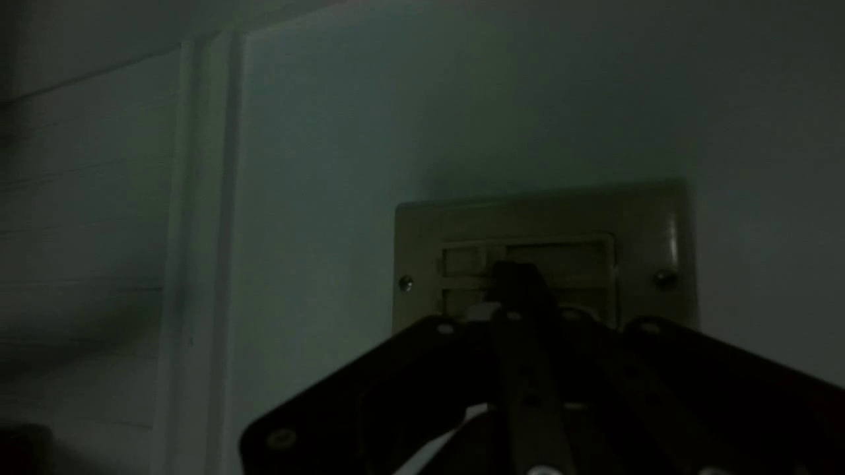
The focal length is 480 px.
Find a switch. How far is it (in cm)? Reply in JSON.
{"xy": [449, 223], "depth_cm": 19.4}
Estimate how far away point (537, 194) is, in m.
0.183
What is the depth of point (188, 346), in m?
0.303
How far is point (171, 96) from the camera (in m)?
0.336
